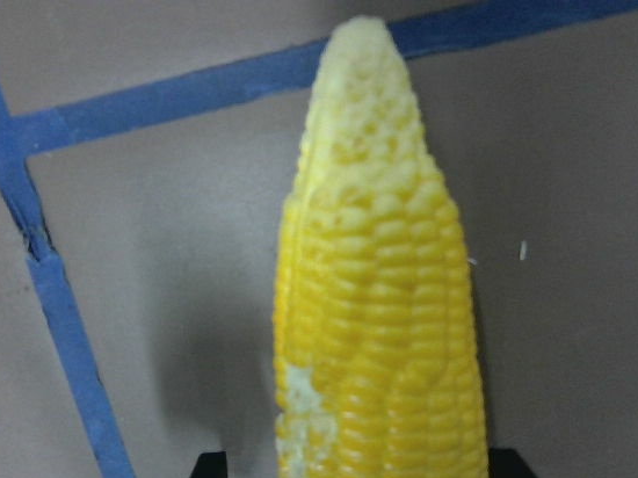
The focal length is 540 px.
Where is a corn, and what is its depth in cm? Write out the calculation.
Position in the image: (383, 451)
Edge pixels: (276, 296), (469, 284)
Apparent size = √((469 − 276)² + (296 − 284)²) = 193 px
Actual size ≈ 4.0 cm
Distance from the camera = focal length × actual size / apparent size = 540 × 4.0 / 193 = 11.2 cm
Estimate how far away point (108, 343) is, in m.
0.152
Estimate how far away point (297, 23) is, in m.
0.128
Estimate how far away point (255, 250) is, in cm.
14.3
